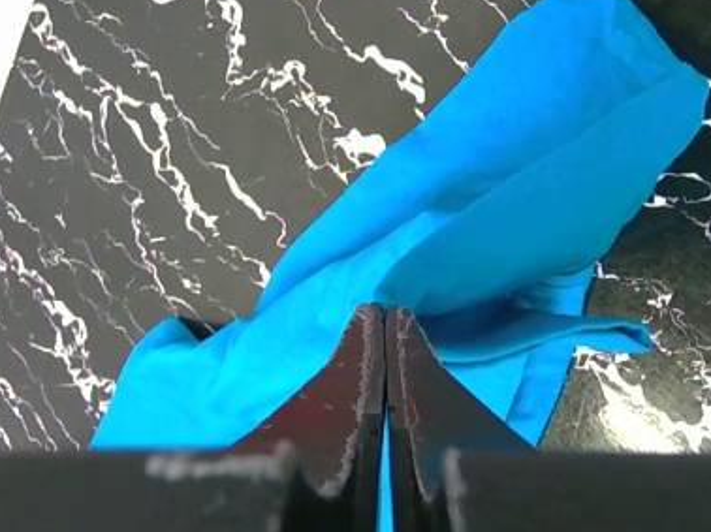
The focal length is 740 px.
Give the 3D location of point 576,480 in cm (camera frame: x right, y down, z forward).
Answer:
(1.0, 1.0, 3.3)

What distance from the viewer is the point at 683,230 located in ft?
1.176

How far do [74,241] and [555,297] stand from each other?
444 millimetres

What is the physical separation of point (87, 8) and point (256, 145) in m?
0.213

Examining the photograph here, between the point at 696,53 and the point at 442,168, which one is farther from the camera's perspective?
the point at 442,168

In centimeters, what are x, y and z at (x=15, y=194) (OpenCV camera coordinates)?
(-31.3, -6.7, 69.2)

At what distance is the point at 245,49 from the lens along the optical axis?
0.507 meters

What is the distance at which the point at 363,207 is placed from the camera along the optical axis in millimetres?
433

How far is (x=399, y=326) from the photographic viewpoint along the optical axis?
130 millimetres

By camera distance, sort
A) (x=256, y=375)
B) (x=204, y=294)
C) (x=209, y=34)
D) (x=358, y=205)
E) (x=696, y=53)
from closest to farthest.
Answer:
(x=696, y=53) < (x=358, y=205) < (x=256, y=375) < (x=209, y=34) < (x=204, y=294)

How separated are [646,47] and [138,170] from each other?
1.321 feet

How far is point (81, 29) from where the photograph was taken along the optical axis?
60.5cm

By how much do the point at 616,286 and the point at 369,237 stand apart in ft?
0.459

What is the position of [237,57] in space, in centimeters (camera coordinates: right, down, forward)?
(-8.2, -14.6, 51.2)

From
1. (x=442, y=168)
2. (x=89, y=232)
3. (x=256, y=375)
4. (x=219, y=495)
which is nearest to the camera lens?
(x=219, y=495)

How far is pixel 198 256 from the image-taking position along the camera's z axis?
1.846 feet

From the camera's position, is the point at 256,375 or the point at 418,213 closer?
the point at 418,213

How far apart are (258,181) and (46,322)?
299 mm

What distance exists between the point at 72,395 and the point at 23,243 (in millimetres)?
148

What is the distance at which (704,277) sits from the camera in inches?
14.05

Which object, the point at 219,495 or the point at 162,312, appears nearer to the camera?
the point at 219,495

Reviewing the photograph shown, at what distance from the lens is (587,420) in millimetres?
404

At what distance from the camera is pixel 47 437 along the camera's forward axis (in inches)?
28.26
